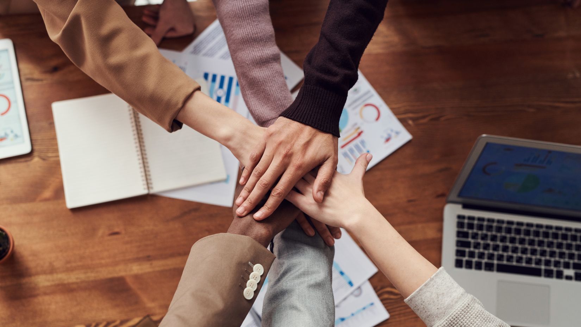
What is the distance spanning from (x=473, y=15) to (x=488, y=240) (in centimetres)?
61

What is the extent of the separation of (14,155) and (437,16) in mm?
1139

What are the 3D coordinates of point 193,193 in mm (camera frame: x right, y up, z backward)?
(-239, -73, -1054)

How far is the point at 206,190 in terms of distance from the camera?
106 cm

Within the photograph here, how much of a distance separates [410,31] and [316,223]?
60 cm

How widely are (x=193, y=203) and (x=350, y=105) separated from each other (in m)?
0.47

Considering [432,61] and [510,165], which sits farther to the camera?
[432,61]

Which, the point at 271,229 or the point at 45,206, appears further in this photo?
the point at 45,206

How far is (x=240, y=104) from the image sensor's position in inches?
43.1

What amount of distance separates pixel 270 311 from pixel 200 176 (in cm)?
40

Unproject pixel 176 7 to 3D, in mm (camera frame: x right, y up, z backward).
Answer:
(-281, 384, -1056)

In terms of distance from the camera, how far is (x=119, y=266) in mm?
1012

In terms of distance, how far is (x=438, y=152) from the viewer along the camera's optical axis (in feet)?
3.61

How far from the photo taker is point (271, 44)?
3.11 feet

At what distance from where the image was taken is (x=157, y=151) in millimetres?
1056

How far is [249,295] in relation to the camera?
2.33ft

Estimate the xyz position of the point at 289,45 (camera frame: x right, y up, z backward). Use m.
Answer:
(0.00, 0.31, -1.13)

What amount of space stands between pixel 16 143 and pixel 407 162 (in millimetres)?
964

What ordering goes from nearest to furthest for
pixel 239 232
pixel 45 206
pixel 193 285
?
pixel 193 285 < pixel 239 232 < pixel 45 206

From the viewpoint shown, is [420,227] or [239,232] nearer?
[239,232]

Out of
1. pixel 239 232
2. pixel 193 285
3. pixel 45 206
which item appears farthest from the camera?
pixel 45 206

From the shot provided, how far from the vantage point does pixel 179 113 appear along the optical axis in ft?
2.89

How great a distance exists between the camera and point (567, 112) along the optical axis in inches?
44.2
